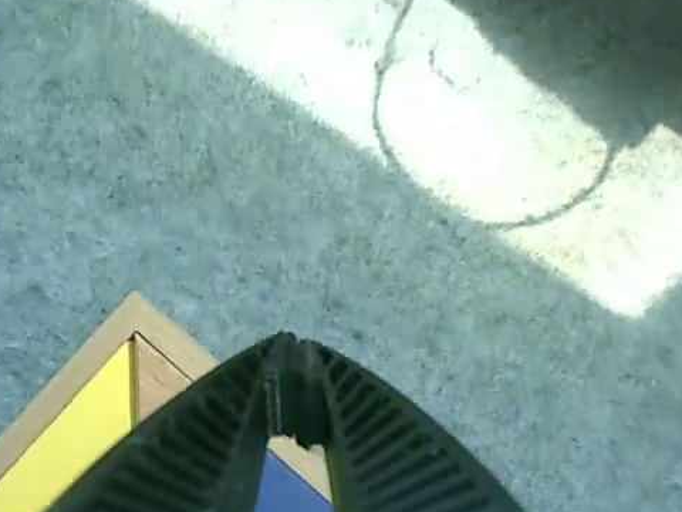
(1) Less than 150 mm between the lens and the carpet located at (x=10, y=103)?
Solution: No.
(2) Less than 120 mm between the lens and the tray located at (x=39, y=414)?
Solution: No.
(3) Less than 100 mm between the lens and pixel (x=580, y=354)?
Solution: No.
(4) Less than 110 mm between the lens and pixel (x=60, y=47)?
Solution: No.
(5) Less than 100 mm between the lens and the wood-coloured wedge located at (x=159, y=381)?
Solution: No.
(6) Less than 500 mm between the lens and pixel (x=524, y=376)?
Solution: Yes.
